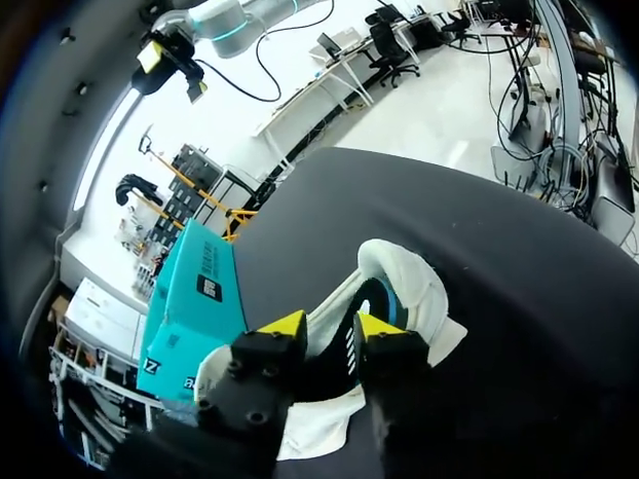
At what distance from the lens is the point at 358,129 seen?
226.0cm

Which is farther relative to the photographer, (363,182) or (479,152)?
(479,152)

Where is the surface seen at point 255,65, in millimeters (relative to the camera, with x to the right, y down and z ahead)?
(-890, -2323, 2111)

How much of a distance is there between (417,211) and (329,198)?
7.42 inches

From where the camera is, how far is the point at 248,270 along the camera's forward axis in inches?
18.60

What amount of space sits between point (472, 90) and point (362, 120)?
54.08 inches

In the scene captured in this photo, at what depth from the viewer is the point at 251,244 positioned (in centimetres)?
54.0

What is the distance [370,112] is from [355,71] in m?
1.09

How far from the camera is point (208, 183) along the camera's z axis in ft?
7.53

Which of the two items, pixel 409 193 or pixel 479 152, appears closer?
pixel 409 193

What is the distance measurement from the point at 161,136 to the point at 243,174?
1.34 m

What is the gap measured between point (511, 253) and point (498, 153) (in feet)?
2.66

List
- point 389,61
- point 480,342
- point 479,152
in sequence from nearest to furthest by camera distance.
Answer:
1. point 480,342
2. point 479,152
3. point 389,61

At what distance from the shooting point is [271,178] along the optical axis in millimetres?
3011

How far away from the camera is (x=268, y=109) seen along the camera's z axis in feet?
8.21

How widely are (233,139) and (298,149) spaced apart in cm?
98.1

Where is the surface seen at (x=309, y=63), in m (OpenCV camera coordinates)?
(-0.169, -2.546, 2.369)

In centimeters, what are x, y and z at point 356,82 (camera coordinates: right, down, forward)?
(48.5, -210.4, 232.4)

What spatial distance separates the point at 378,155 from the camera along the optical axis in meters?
0.37

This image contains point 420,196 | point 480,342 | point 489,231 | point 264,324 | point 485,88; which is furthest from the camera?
point 485,88

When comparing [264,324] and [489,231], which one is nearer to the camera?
[489,231]

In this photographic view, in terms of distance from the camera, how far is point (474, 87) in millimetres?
1277

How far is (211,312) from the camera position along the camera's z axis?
32.1cm
